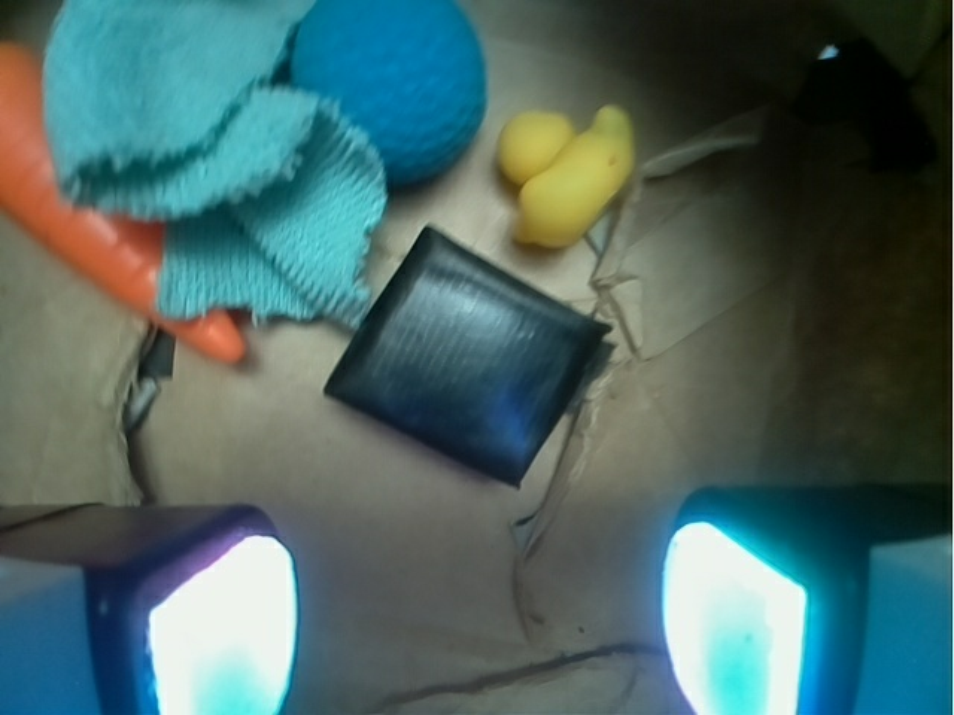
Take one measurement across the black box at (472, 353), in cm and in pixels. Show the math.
True span ≈ 4.2 cm
Edges: (422, 443), (516, 277)
Span in pixels = sqrt((516 - 422)^2 + (443 - 277)^2) = 191 px
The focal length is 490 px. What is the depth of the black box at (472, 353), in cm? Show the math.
Depth = focal length * true span / span in pixels = 490 * 4.2 / 191 = 10.8 cm
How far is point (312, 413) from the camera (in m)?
0.122
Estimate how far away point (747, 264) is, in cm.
13.6
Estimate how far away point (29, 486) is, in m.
0.111
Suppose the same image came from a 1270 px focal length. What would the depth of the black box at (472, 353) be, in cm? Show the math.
Depth = focal length * true span / span in pixels = 1270 * 4.2 / 191 = 27.9 cm
